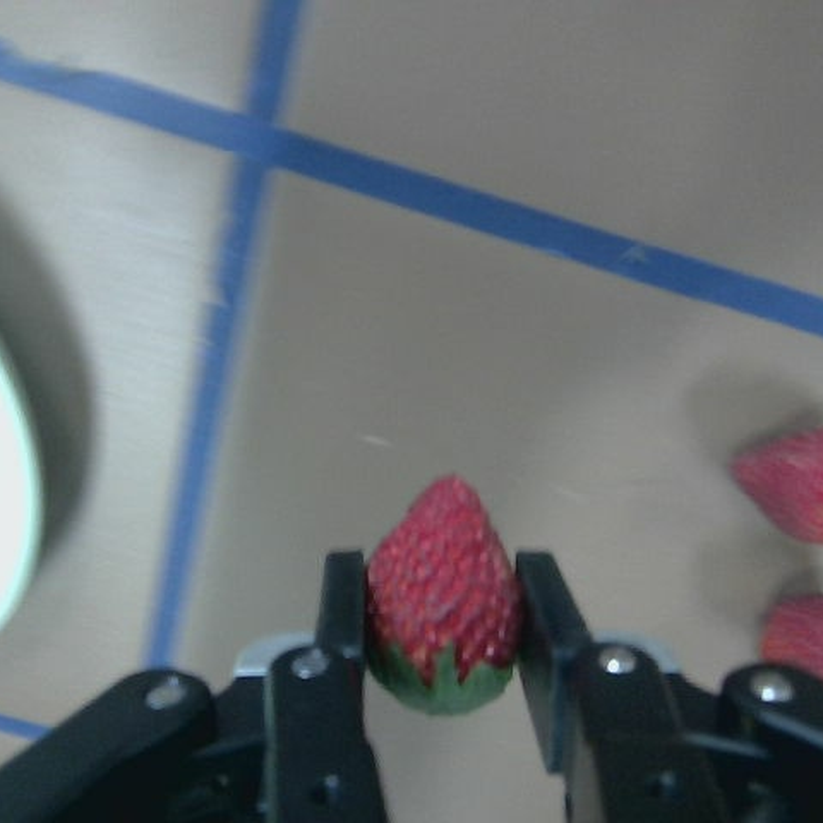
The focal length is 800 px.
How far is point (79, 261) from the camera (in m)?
0.23
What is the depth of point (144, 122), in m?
0.21
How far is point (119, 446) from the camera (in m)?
0.26
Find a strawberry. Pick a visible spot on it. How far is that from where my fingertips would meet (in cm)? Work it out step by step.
Where the fingertips would meet: at (441, 603), depth ≈ 15.9 cm
Strawberry: at (444, 600), depth ≈ 13.6 cm
Ahead = object depth - fingertip depth = 13.6 - 15.9 = -2.3 cm
Right of the fingertips ≈ -0.1 cm
Down from the fingertips ≈ -0.6 cm
Straight-line distance = √(ahead² + right² + down²) = √((-2.3)² + (-0.1)² + (-0.6)²) = 2.4 cm
